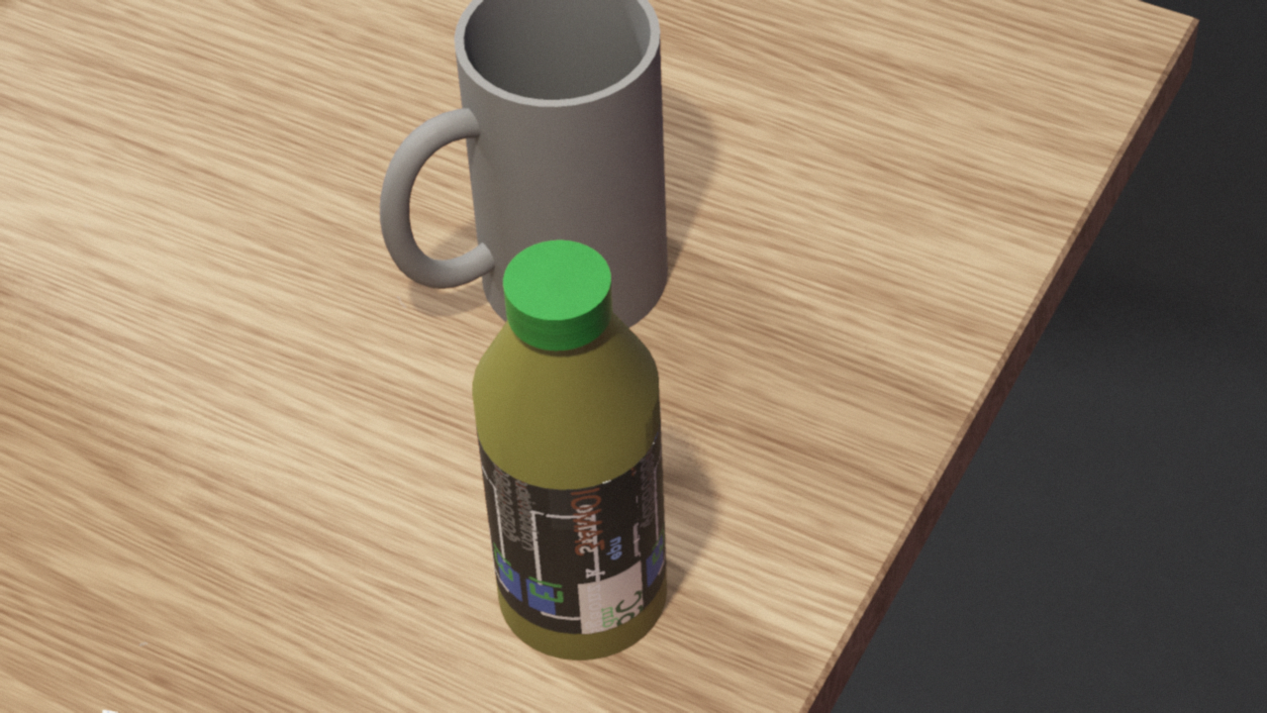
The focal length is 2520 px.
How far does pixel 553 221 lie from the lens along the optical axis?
0.836m

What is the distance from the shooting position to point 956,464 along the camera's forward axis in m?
0.858

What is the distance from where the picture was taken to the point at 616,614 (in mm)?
781

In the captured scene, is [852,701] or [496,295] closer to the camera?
[496,295]

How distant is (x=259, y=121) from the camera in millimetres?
960

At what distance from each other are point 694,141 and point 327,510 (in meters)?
0.211

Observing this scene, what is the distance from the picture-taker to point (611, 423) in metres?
0.717

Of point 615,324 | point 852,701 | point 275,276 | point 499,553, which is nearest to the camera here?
point 615,324

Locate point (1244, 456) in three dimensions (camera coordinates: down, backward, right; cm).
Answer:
(7.7, -195.4, 47.4)

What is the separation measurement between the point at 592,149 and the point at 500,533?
5.23 inches

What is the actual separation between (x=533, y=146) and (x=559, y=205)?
0.028 meters

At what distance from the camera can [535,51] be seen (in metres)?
0.862

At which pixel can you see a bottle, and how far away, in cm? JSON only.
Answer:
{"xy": [571, 459], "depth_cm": 71.8}

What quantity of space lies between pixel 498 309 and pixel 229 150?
0.447 feet

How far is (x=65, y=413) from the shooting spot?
86.9 centimetres

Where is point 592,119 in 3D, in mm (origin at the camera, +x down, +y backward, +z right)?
(-76, -803, -13)

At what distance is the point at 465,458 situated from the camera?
2.791ft

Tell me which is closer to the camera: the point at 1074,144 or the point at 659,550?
the point at 659,550
